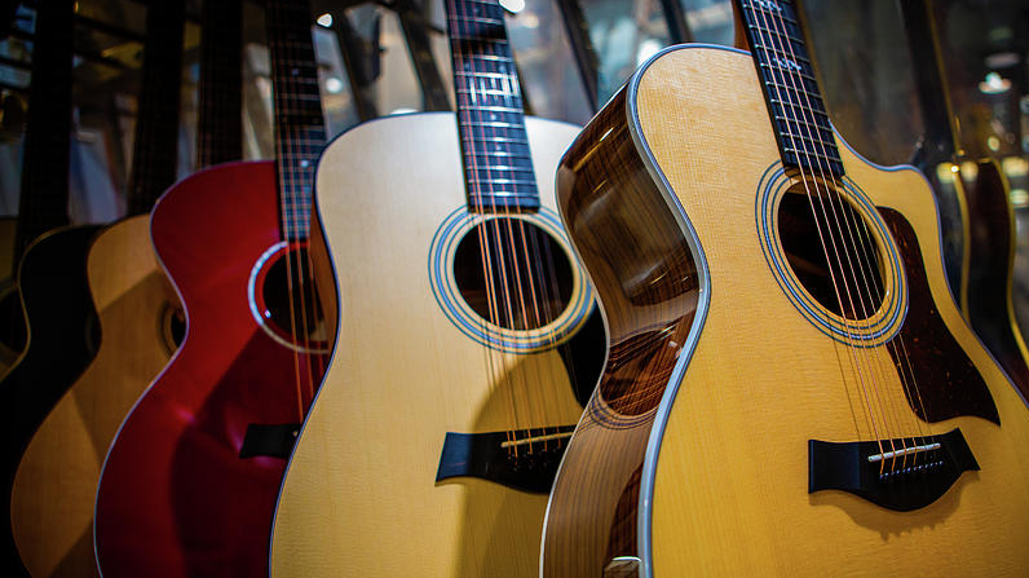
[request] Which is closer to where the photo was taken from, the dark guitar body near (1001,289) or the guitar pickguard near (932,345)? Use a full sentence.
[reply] From the camera's viewpoint, the closer of the dark guitar body near (1001,289) and the guitar pickguard near (932,345) is the guitar pickguard.
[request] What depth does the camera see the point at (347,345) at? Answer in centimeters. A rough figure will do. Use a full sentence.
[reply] Along the camera's viewing axis, the point at (347,345) is 65 cm out.
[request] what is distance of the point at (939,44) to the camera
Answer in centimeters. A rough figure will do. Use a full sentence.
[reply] Looking through the camera, the point at (939,44) is about 99 cm away.
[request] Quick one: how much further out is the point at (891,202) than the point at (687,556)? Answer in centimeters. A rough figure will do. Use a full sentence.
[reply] Depth-wise, the point at (891,202) exceeds the point at (687,556) by 22 cm.
